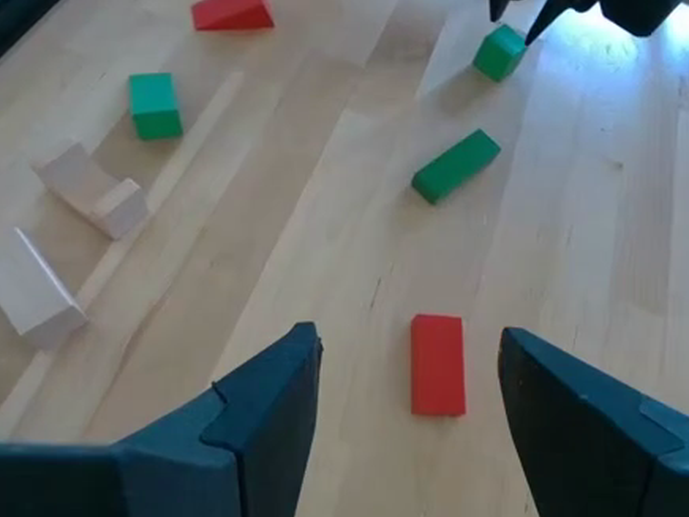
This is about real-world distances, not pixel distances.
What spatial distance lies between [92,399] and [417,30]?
0.401 meters

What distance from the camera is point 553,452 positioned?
3.11 inches

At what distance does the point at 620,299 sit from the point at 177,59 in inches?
15.31

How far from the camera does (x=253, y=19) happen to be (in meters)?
0.434

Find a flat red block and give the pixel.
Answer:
(436,364)

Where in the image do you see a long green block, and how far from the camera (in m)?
(454, 160), 0.391 m

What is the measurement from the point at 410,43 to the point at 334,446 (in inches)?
13.89

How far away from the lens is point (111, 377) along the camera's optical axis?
0.970 feet

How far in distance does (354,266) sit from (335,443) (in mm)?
116

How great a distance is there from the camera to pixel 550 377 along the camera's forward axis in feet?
0.260

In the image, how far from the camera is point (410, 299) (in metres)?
0.346

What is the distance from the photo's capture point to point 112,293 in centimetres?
31.8

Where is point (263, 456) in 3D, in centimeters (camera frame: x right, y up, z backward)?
(-1.1, -2.6, -6.7)

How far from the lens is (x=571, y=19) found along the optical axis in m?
0.519

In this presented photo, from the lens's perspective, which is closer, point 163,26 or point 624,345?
point 624,345

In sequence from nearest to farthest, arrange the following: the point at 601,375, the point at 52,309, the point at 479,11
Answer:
the point at 601,375 → the point at 52,309 → the point at 479,11

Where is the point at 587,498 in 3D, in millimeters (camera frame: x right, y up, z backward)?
(34, -34, -70)

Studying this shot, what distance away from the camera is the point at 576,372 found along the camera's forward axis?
0.080 metres
